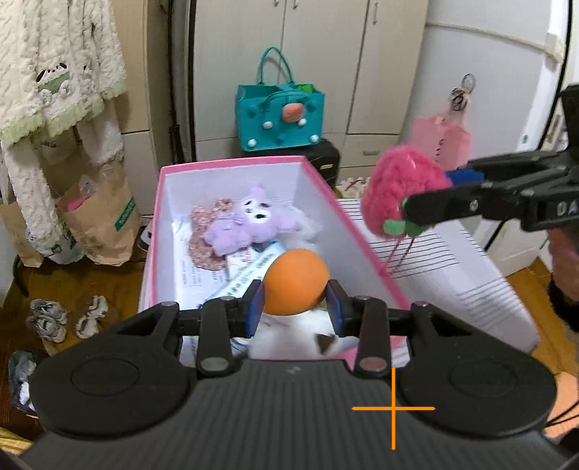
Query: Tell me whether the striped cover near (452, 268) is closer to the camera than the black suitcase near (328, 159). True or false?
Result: True.
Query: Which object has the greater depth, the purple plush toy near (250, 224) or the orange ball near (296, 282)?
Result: The purple plush toy.
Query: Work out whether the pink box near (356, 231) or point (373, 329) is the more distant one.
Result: The pink box near (356, 231).
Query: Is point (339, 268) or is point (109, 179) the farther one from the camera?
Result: Point (109, 179).
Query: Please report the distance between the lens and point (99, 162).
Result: Approx. 857 millimeters.
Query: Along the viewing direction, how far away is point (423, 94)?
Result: Approx. 1104 millimeters.
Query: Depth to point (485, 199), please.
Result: Approx. 110 millimeters.
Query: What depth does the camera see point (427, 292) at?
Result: Approx. 357 millimeters.
